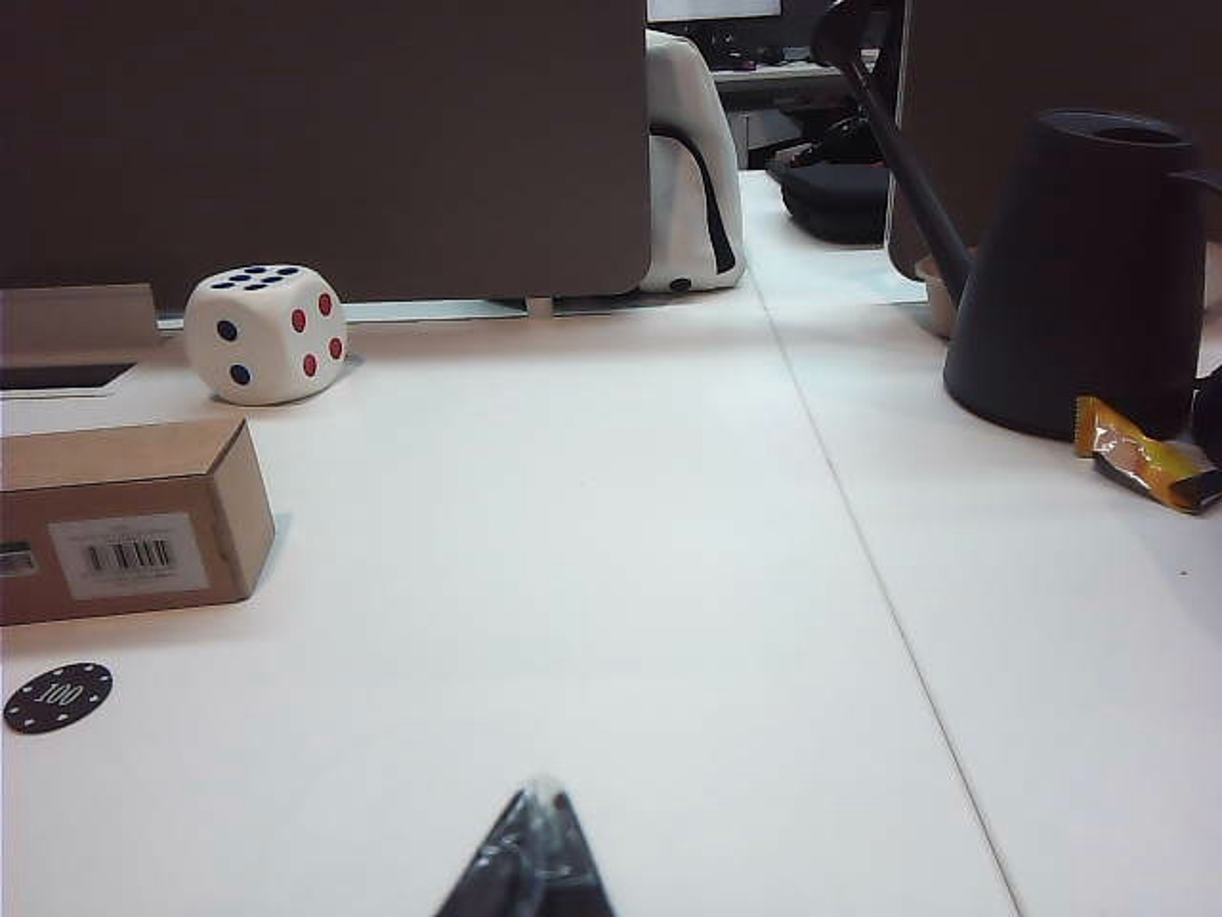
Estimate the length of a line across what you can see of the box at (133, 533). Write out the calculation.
True size ≈ 8.7 cm
Opposite edges: (125, 429), (140, 609)
Size in the image = √((140 − 125)² + (609 − 429)²) = 181 px
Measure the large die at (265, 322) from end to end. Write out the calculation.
True size ≈ 10.0 cm
Opposite edges: (265, 266), (265, 404)
Size in the image = 404 − 266 = 138 px
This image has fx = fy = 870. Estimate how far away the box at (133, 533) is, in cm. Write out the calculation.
Depth = focal length × true size / size in the image = 870 × 8.7 / 181 = 41.8 cm
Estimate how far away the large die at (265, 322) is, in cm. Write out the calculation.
Depth = focal length × true size / size in the image = 870 × 10.0 / 138 = 63.0 cm
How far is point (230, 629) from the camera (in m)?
0.388
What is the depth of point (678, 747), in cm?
31.7
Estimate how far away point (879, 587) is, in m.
0.399
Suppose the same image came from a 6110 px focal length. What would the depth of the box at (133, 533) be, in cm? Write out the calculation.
Depth = focal length × true size / size in the image = 6110 × 8.7 / 181 = 293.7 cm
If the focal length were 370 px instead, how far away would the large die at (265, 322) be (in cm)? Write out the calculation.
Depth = focal length × true size / size in the image = 370 × 10.0 / 138 = 26.8 cm
